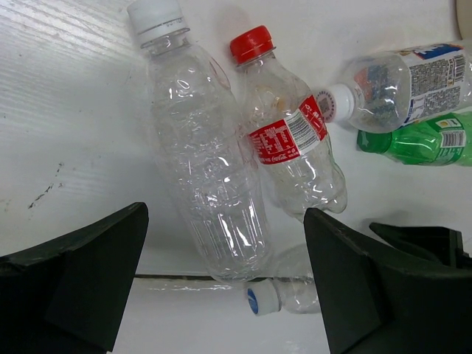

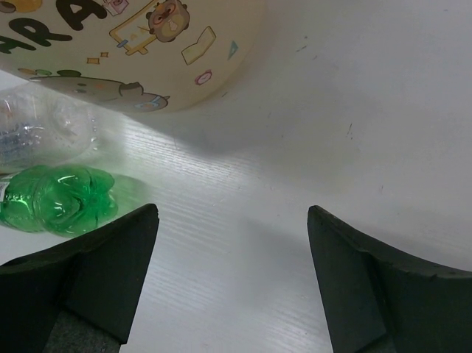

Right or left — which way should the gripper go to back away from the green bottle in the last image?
Right

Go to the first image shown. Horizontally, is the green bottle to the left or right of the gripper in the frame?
Right

